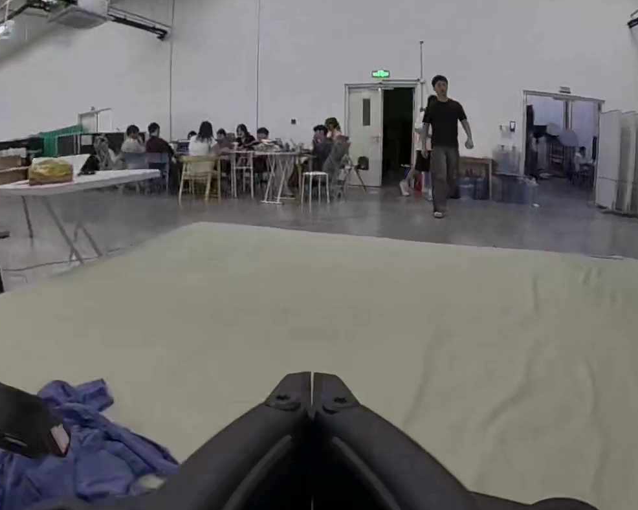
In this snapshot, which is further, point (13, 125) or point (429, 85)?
point (13, 125)

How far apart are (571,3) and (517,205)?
4.501 metres

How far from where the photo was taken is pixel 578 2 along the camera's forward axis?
5.020 m

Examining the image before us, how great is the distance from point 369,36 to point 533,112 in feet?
12.422

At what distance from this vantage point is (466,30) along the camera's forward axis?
19.518ft

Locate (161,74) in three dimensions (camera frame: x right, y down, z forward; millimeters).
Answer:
(-3969, -4494, 7944)

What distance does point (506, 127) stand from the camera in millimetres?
6303

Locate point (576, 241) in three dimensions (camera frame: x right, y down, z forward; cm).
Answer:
(293.7, -9.9, 355.6)

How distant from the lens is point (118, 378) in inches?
19.59

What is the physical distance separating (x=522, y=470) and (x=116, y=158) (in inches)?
293.52

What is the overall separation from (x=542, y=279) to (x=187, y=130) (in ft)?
28.737

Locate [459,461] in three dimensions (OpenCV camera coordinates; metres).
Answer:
(0.162, 0.242, 0.368)

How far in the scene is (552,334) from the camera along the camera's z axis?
62.7cm

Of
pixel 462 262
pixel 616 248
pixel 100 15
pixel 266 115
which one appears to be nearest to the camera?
pixel 462 262

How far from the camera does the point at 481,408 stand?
1.493 ft

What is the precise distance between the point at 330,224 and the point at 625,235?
13.061 feet

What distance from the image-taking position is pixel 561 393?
457 millimetres

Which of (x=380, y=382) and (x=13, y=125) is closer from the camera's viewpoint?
(x=380, y=382)

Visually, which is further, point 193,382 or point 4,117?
point 4,117

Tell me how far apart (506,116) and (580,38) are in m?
2.447

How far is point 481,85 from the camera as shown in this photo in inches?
244.36

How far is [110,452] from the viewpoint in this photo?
0.328m

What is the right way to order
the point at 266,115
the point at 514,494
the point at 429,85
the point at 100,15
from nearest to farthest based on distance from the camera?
the point at 514,494, the point at 100,15, the point at 429,85, the point at 266,115
